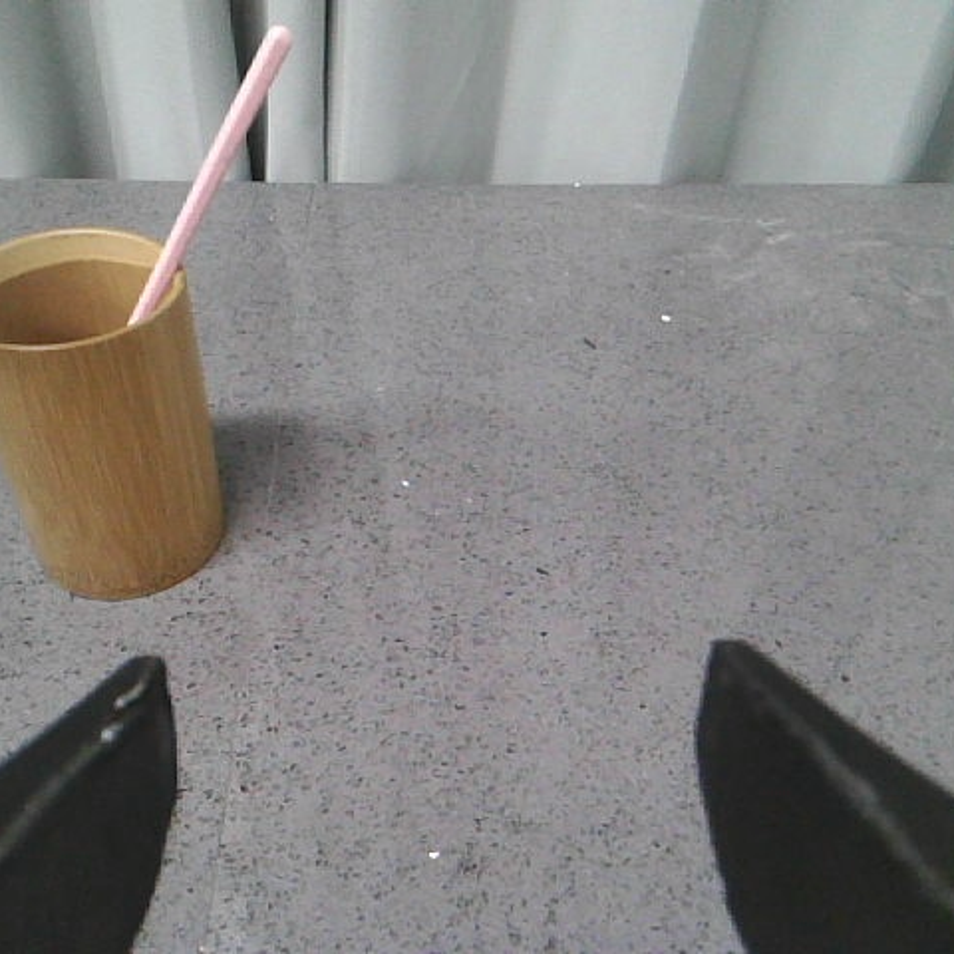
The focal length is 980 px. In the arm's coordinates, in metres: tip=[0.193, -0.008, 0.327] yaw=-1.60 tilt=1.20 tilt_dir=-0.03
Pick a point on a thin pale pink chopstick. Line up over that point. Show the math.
Thin pale pink chopstick: pixel (275, 44)
Where the gripper would land: below the picture
Gap right in the picture ≈ -0.051 m
Gap up in the picture ≈ 0.254 m
Picture right, in the arm's axes = (cos(yaw), sin(yaw)) = (cos(-1.60), sin(-1.60)) = (-0.029, -1.000)
Picture up, in the arm's axes = (-sin(yaw), cos(yaw)) = (1.000, -0.029)
Move = gap right × picture right + gap up × picture up = -0.051 × (-0.029, -1.000) + 0.254 × (1.000, -0.029) = (0.255, 0.044) m
Goal = tip + move = (0.193, -0.008) + (0.255, 0.044) = (0.448, 0.036) m
Length of the move = √(0.255² + 0.044²) = 0.259 m
Lined up to begin with (within 0.02 m)? 0.259 ≥ 0.02, so no
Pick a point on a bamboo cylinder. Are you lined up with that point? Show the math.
Bamboo cylinder: pixel (90, 402)
Where the gripper would land: below the picture
Gap right in the picture ≈ -0.123 m
Gap up in the picture ≈ 0.195 m
Picture right, in the arm's axes = (cos(yaw), sin(yaw)) = (cos(-1.60), sin(-1.60)) = (-0.029, -1.000)
Picture up, in the arm's axes = (-sin(yaw), cos(yaw)) = (1.000, -0.029)
Move = gap right × picture right + gap up × picture up = -0.123 × (-0.029, -1.000) + 0.195 × (1.000, -0.029) = (0.199, 0.117) m
Goal = tip + move = (0.193, -0.008) + (0.199, 0.117) = (0.392, 0.109) m
Length of the move = √(0.199² + 0.117²) = 0.231 m
Lined up (within 0.02 m)? 0.231 ≥ 0.02, so no
